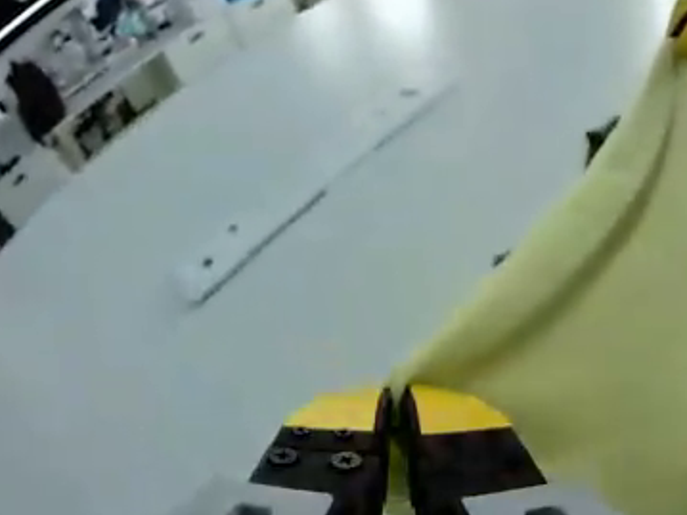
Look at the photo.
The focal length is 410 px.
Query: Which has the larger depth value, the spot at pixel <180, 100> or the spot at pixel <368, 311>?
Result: the spot at pixel <180, 100>
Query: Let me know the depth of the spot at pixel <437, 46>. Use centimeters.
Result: 40.9 cm
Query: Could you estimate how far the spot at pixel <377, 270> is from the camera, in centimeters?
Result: 22.9 cm
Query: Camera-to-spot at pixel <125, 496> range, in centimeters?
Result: 18.7 cm
